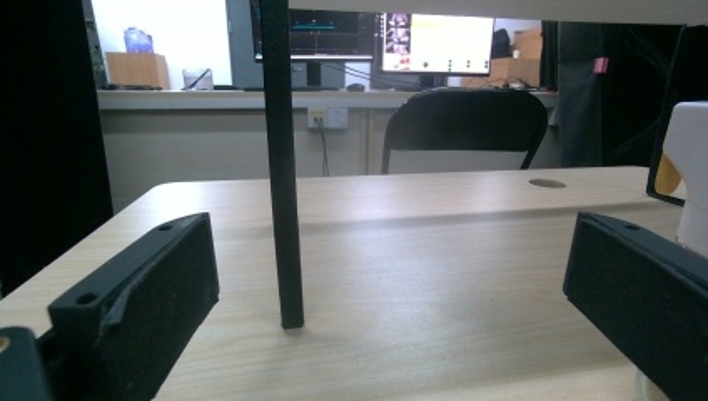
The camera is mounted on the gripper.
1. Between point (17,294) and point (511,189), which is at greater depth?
point (511,189)
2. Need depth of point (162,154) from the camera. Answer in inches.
56.8 inches
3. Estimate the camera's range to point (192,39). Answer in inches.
155.8 inches
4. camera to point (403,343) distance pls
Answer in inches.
7.9 inches
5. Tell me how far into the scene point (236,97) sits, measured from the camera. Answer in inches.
56.0 inches
